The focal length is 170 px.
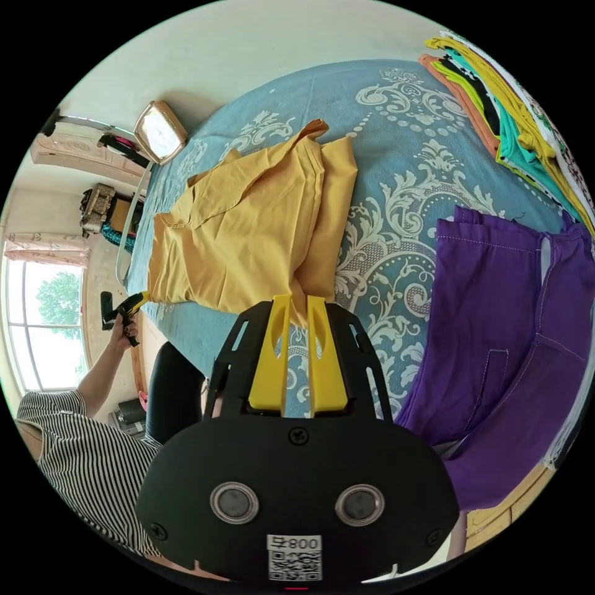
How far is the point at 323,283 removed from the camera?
219 mm

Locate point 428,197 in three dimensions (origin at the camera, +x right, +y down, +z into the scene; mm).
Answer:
(171, -137, 163)

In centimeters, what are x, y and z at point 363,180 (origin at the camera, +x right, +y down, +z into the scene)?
(9.6, -17.7, 20.5)

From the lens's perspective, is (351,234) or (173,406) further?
(173,406)

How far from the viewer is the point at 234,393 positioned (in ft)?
0.200

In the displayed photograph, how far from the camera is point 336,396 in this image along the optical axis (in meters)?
0.062

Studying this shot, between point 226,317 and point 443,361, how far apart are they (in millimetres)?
352

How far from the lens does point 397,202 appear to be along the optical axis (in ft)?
0.603

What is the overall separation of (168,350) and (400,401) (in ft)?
1.982

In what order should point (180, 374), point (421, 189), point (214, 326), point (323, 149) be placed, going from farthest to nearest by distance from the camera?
point (180, 374)
point (214, 326)
point (323, 149)
point (421, 189)

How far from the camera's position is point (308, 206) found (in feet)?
0.710

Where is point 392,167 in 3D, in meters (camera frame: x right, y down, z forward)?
(0.137, -0.195, 0.184)

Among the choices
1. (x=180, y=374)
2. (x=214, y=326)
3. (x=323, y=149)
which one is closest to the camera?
(x=323, y=149)

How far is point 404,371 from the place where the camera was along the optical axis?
17.7cm

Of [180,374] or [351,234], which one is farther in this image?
[180,374]

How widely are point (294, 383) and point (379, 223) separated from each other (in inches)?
9.90

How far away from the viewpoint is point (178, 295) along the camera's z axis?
15.86 inches

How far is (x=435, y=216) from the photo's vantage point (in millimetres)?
161

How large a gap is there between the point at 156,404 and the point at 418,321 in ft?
2.250

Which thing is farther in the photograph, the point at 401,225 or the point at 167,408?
the point at 167,408

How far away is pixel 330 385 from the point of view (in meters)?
0.066

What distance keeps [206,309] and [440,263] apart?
42.3 cm

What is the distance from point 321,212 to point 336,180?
0.058m
